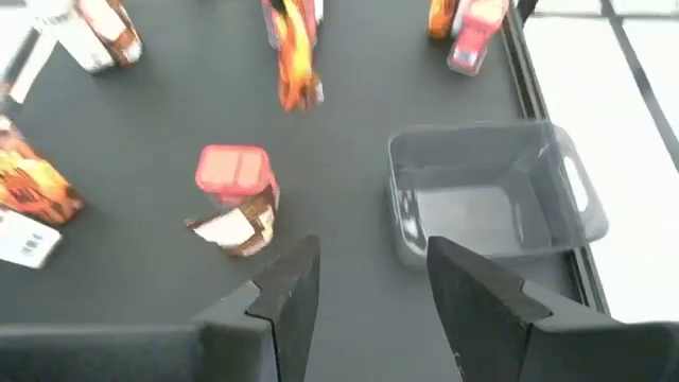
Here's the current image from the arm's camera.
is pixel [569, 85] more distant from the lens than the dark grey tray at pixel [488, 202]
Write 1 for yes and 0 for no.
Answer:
1
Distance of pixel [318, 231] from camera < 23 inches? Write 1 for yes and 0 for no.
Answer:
1
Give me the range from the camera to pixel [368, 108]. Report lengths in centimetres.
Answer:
Estimated at 48.1 centimetres.
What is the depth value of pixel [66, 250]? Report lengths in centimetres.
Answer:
I'd estimate 38.8 centimetres.
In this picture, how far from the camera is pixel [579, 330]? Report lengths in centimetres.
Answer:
4.9 centimetres.
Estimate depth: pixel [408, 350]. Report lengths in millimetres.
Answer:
348 millimetres from the camera.
